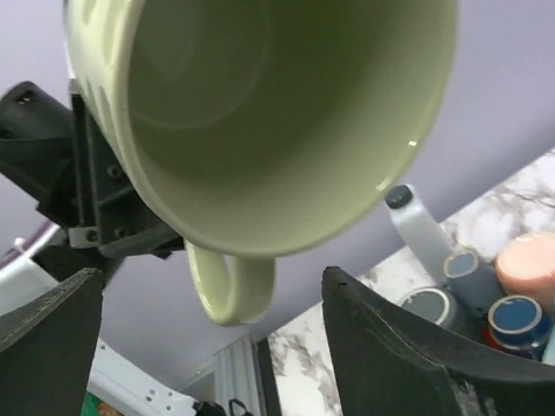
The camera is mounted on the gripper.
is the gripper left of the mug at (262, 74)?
yes

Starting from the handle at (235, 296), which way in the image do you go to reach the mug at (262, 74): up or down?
up

